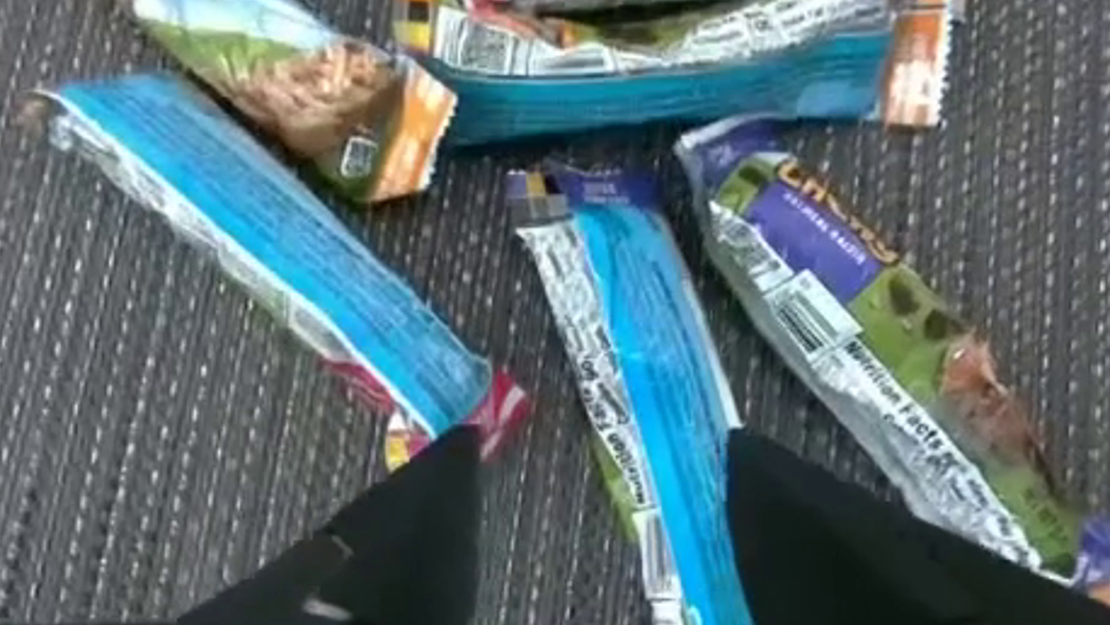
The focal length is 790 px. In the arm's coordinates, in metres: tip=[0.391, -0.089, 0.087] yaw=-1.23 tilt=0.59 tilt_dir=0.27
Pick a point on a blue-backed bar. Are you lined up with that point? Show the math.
Blue-backed bar: at (645, 400)
Going straight down, the gripper lands at: (563, 483)
Offset right in the image ≈ 0.016 m
Offset up in the image ≈ 0.016 m
Image right, in the arm's axes = (cos(yaw), sin(yaw)) = (cos(-1.23), sin(-1.23)) = (0.334, -0.942)
Image up, in the arm's axes = (-sin(yaw), cos(yaw)) = (0.942, 0.334)
Move = offset right · image right + offset up · image up = 0.016 · (0.334, -0.942) + 0.016 · (0.942, 0.334) = (0.020, -0.010) m
New position = tip + move = (0.391, -0.089) + (0.020, -0.010) = (0.411, -0.099) m
Length of the move = √(0.020² + (-0.010)²) = 0.022 m
Lined up (within 0.02 m)? 0.022 ≥ 0.02, so no
